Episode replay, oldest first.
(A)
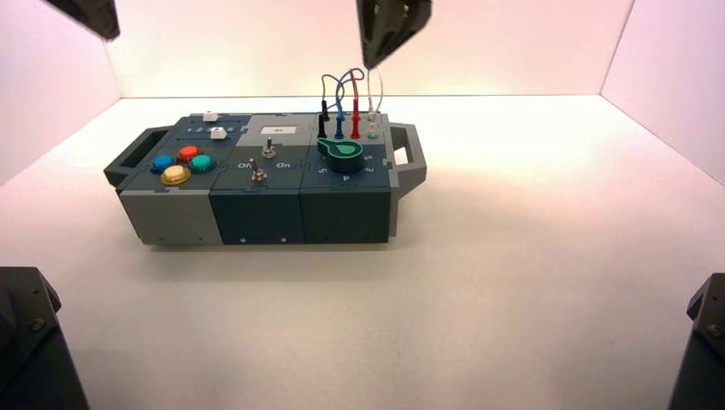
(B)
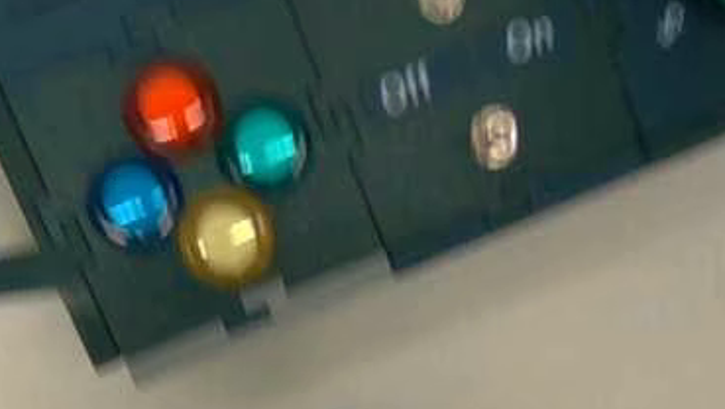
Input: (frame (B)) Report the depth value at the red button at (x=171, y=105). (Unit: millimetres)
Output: 275 millimeters
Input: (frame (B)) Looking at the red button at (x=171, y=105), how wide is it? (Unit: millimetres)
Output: 29 millimeters
